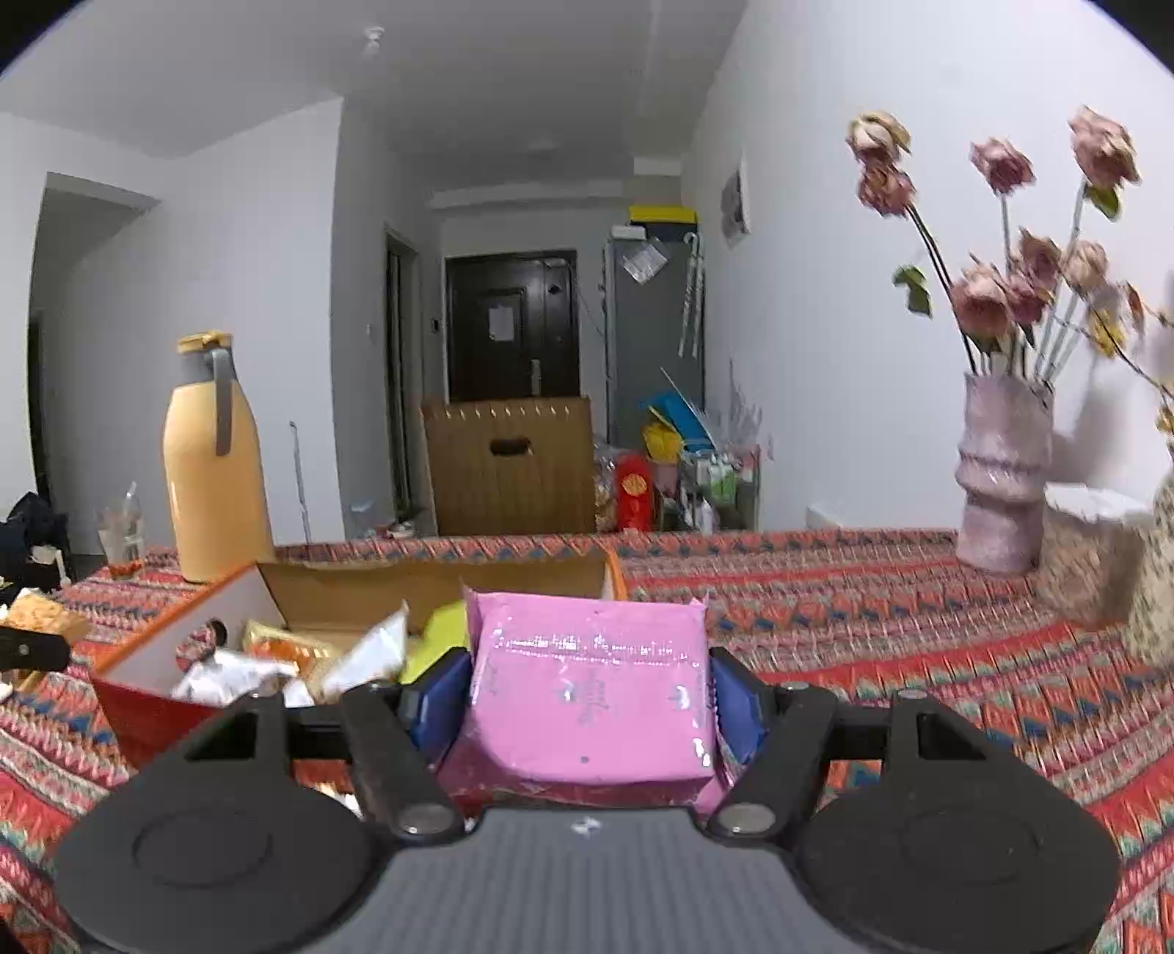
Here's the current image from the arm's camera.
distance from camera to the pink packet?
1: 12.1 cm 2: 6.4 cm 3: 3.4 cm 4: 22.7 cm
-> 1
Judging by the image, how wide do you think the pink packet is?
1: 5.5 cm 2: 2.9 cm 3: 10.6 cm 4: 1.5 cm
-> 1
